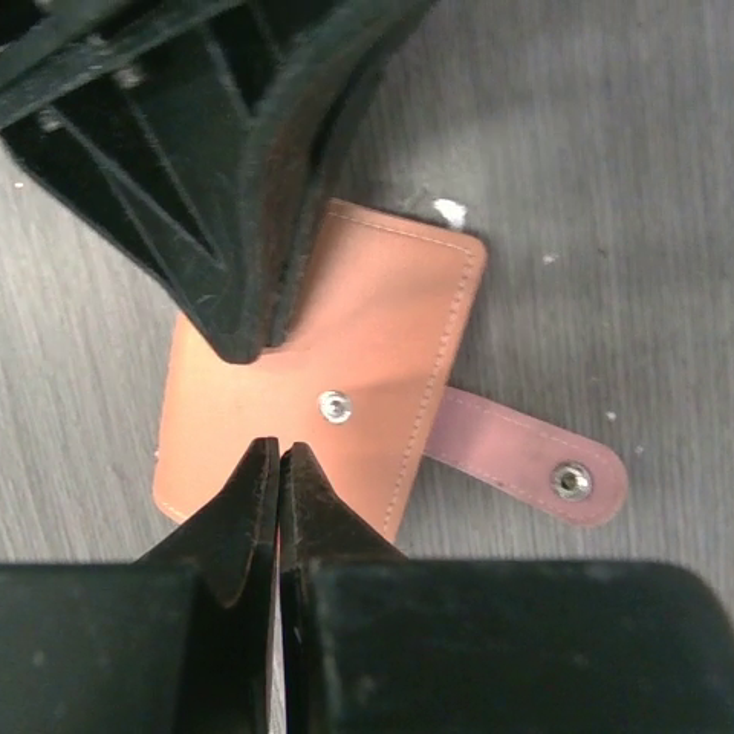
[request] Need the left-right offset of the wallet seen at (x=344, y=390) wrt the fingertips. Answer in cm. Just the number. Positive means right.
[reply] +1.7
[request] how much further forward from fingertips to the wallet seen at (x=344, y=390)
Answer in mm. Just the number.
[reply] 27
